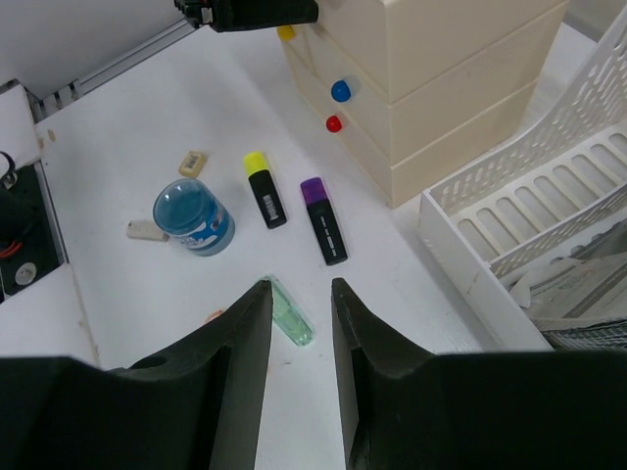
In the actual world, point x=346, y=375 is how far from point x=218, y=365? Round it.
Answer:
About 3 cm.
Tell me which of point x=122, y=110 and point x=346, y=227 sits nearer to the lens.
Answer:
Point x=346, y=227.
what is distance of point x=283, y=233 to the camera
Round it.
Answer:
About 44 cm.
